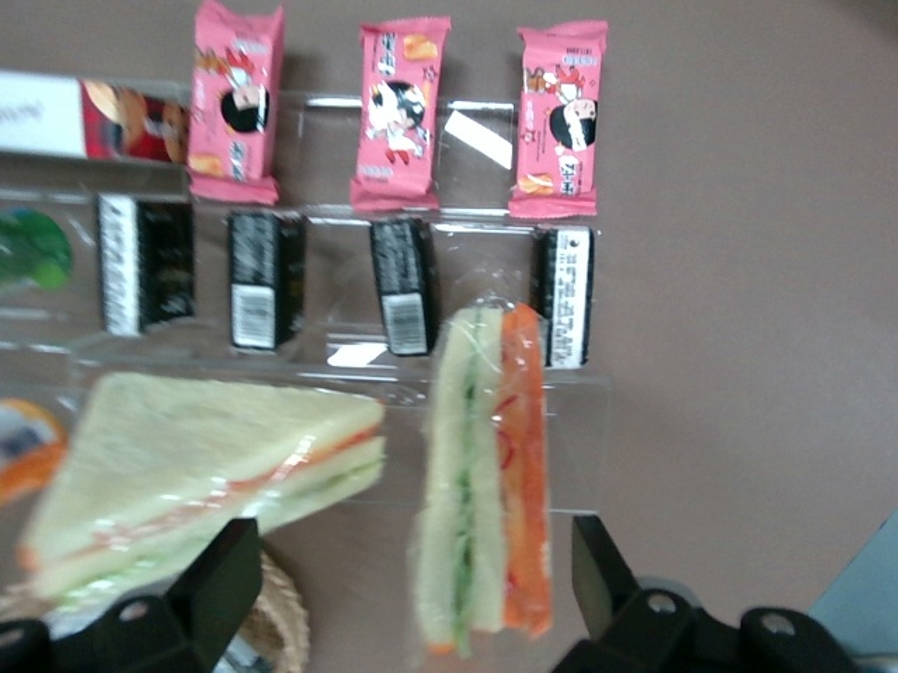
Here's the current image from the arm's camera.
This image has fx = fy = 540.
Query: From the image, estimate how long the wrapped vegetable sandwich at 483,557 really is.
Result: 0.141 m.
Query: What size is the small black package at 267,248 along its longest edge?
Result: 0.073 m.
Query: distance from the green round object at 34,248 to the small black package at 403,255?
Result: 0.217 m.
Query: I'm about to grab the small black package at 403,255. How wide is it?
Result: 0.032 m.
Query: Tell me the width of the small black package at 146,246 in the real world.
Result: 0.048 m.
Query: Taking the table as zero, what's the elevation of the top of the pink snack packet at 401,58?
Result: 0.067 m.
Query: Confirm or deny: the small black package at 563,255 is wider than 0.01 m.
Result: Yes.
